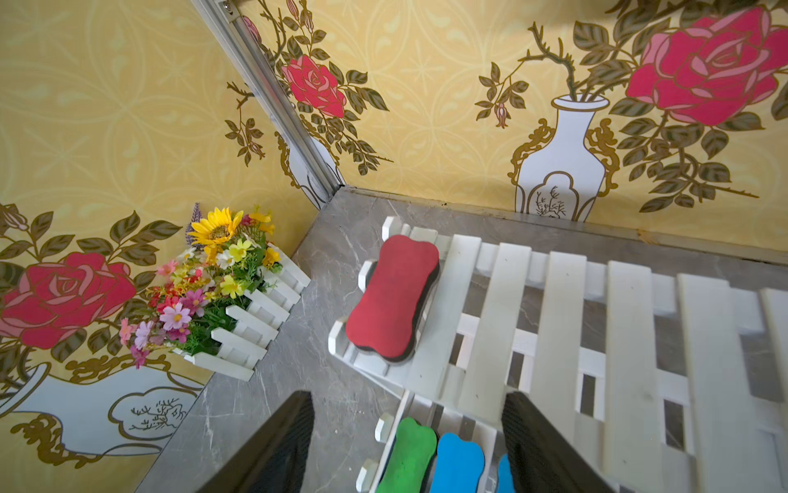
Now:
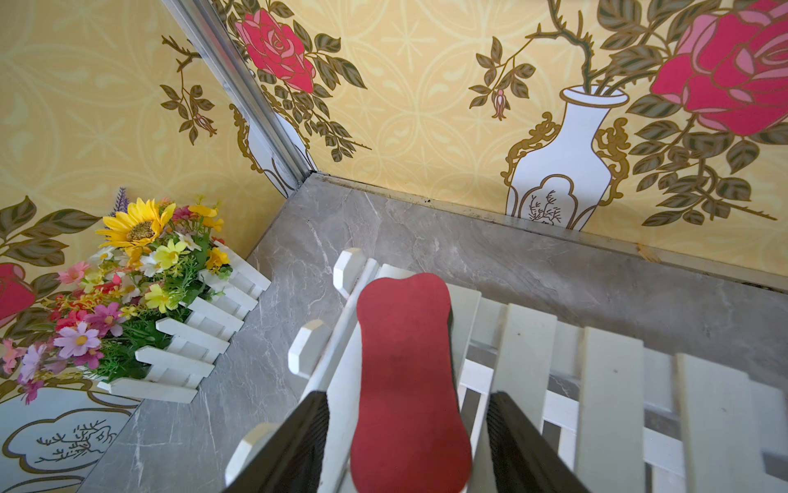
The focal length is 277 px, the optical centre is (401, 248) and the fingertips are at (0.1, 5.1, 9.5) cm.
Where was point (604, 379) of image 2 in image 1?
[559, 280]
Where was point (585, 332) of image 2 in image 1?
[549, 257]
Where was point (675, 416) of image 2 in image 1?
[603, 300]
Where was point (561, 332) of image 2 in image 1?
[534, 258]
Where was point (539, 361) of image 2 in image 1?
[518, 275]
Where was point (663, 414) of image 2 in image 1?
[595, 299]
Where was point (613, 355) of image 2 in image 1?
[566, 267]
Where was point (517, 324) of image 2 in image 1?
[504, 255]
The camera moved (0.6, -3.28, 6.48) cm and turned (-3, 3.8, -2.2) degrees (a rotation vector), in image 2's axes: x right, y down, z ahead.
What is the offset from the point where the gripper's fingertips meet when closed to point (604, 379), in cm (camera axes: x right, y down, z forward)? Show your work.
Same point in image 1: (559, 280)
Lens distortion: small
With the camera's turn undone = (559, 280) rotated by (3, -3.8, 2.2) degrees = (534, 270)
Parallax in y = 270 - 379 = -109 px
Pixels from centre = 270 - 248 = 22 px
Depth = (focal length * move down - pixels from centre * move ahead) / parallax = (277 * (-3.28) - 22 * 6.48) / (-109) = (-908.56 - 142.56) / (-109) = -1051.12 / (-109) = 9.6 cm
Right of the camera ~ 7.0 cm
Down from the camera ~ 4.3 cm
From the fingertips = (right, down, depth) - fingertips = (7.0, 4.3, 9.6) - (0.1, 5.1, 9.5) = (6.9, -0.8, 0.1) cm
If I closed now, would that point be between the fingertips? no
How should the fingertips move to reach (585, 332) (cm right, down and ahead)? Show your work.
Same point in image 1: (549, 257)
Lens distortion: small
With the camera's turn undone = (549, 257) rotated by (3, -3.8, 2.2) degrees = (526, 248)
Parallax in y = 248 - 332 = -84 px
Pixels from centre = 248 - 248 = 0 px
Depth = (focal length * move down - pixels from centre * move ahead) / parallax = (277 * (-3.28) - 0 * 6.48) / (-84) = (-908.56 - 0) / (-84) = -908.56 / (-84) = 10.8 cm
Right of the camera ~ 7.1 cm
Down from the camera ~ 3.1 cm
From the fingertips = (right, down, depth) - fingertips = (7.1, 3.1, 10.8) - (0.1, 5.1, 9.5) = (7.0, -2.0, 1.3) cm
If I closed now, would that point be between the fingertips? no
